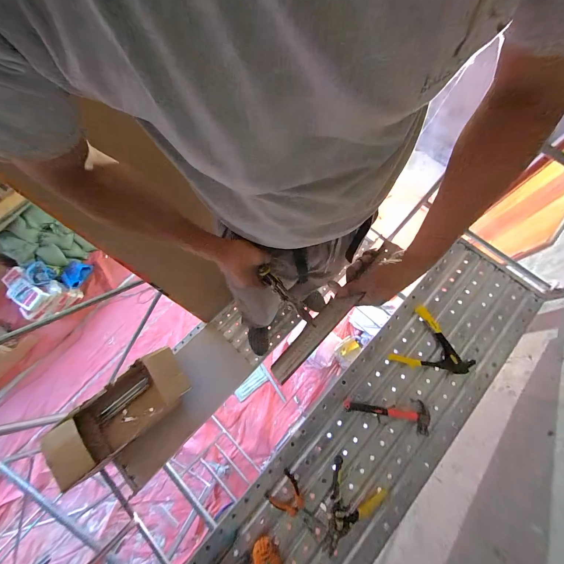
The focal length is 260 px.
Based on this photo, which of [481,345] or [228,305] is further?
[228,305]

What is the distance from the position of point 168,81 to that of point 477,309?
1162 millimetres

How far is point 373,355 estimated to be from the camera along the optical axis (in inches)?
37.61

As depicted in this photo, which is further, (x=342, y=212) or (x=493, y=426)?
(x=493, y=426)

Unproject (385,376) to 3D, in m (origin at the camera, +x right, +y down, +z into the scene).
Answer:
(0.352, 0.320, 0.916)

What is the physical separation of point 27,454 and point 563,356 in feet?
9.725

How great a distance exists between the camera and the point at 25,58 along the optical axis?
15.4 centimetres

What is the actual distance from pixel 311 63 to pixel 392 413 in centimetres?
96.1

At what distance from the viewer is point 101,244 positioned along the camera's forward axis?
686mm

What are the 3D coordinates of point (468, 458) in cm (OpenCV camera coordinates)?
(61.4, 58.0, 89.9)

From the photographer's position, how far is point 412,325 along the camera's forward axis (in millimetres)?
973

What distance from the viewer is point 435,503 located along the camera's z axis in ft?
2.872

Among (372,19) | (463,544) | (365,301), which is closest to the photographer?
(372,19)

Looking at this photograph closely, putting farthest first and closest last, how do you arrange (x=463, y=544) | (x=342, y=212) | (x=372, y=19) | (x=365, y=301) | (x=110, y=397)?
(x=110, y=397) > (x=463, y=544) > (x=365, y=301) > (x=342, y=212) > (x=372, y=19)

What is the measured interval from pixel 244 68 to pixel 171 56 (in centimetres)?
4.6

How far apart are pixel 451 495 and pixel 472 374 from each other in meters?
0.376

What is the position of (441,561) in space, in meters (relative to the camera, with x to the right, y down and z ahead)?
(0.432, 0.760, 0.749)

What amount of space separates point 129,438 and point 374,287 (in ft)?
4.245

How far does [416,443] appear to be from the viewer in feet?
2.774

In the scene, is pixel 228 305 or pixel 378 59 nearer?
pixel 378 59

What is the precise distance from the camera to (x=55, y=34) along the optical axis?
0.476 feet

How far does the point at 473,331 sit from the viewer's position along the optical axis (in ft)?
3.139

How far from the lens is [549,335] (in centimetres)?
95.2
